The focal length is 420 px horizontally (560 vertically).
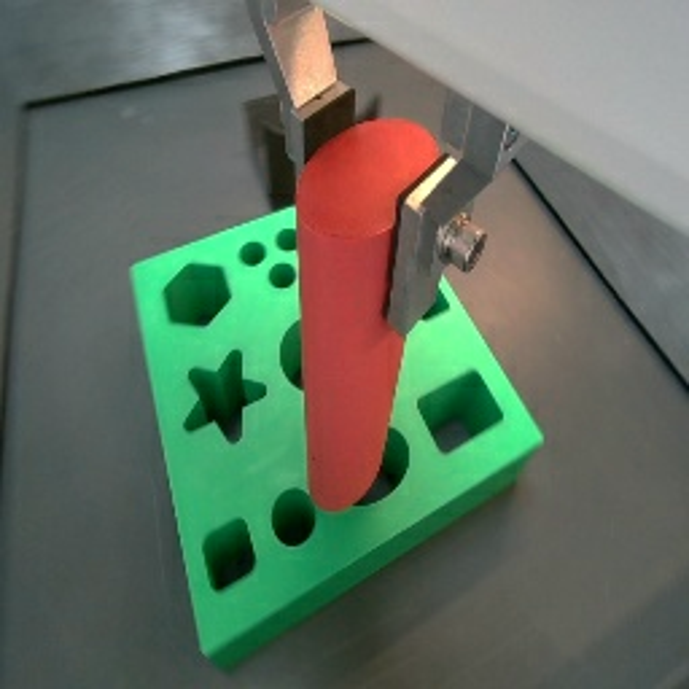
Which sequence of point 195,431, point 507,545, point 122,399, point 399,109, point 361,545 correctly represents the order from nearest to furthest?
point 361,545 < point 195,431 < point 507,545 < point 122,399 < point 399,109

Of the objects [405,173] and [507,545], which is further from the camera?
[507,545]

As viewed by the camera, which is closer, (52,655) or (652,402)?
(52,655)

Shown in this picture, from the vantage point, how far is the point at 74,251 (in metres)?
0.411

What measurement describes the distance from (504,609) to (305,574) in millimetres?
140

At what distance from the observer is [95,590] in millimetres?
274

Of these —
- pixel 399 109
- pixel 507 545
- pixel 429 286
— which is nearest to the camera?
pixel 429 286

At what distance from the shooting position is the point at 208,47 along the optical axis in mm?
564

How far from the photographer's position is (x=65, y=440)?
32.1 cm

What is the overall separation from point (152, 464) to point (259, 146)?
29.9 cm

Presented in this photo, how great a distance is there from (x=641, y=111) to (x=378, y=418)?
0.132 metres

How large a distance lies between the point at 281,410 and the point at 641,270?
353mm

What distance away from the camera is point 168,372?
0.292 m

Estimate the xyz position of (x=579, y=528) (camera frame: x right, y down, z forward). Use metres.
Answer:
(0.177, 0.099, 0.303)

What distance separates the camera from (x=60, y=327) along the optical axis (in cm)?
36.9

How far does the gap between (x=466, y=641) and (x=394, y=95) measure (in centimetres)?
48.7

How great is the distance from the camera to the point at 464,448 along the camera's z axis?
27.5cm

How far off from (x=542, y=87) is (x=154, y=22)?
2.032 ft

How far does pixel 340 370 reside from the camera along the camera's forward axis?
151 millimetres

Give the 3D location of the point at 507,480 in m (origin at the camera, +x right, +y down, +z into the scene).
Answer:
(0.123, 0.072, 0.303)

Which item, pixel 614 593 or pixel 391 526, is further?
pixel 614 593

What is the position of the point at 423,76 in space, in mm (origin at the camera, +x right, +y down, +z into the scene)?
(122, -283, 583)

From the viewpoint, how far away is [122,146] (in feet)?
1.602
